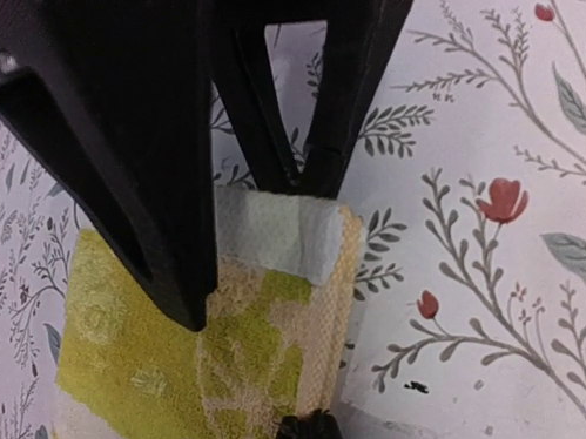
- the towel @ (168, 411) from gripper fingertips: 4.7 cm
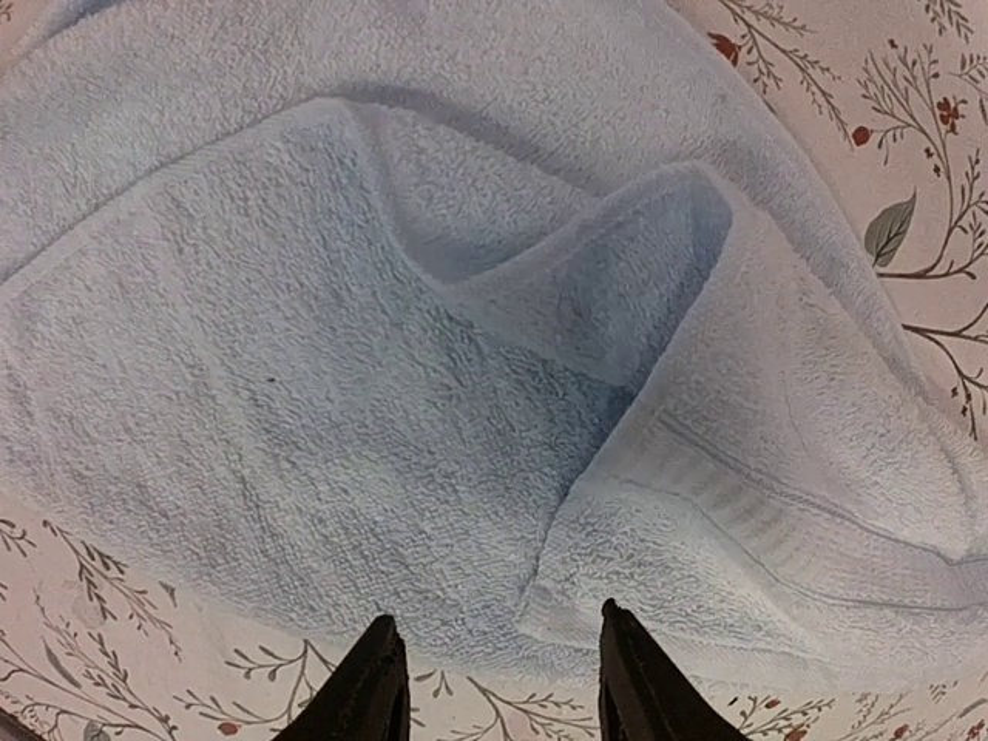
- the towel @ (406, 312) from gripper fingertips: 8.1 cm
